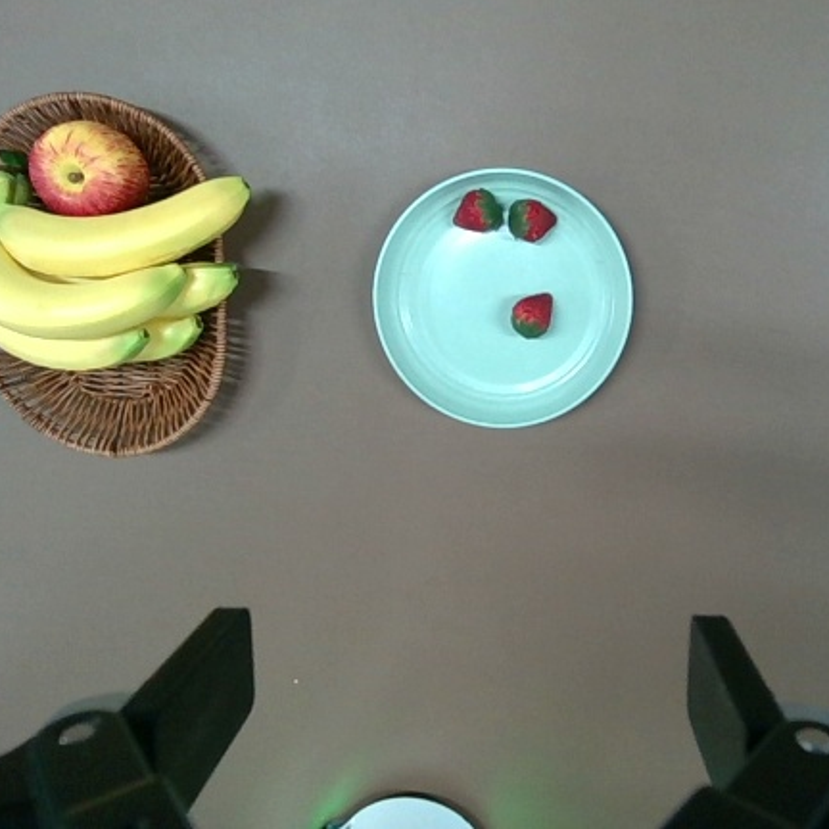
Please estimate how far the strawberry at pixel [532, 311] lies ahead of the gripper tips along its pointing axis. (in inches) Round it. Approximately 16 in
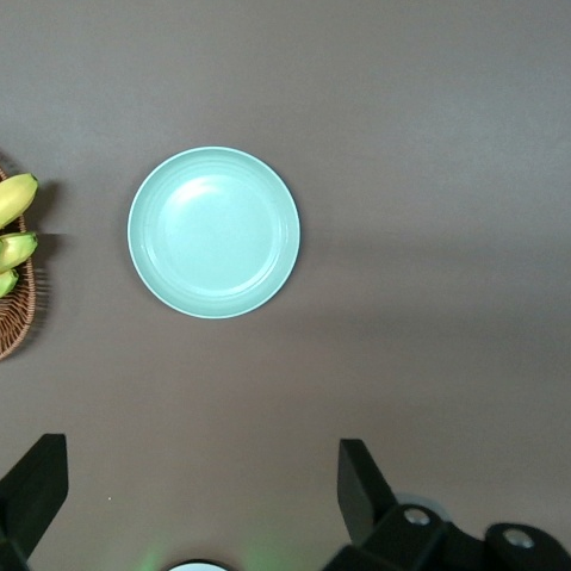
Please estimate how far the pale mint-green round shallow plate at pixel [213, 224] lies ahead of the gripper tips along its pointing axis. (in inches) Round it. Approximately 16 in
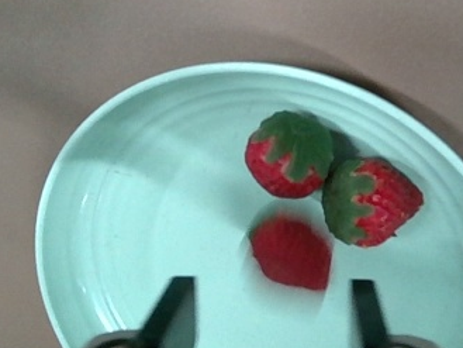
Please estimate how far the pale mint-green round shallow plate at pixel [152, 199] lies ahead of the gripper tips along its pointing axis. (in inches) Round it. Approximately 3 in
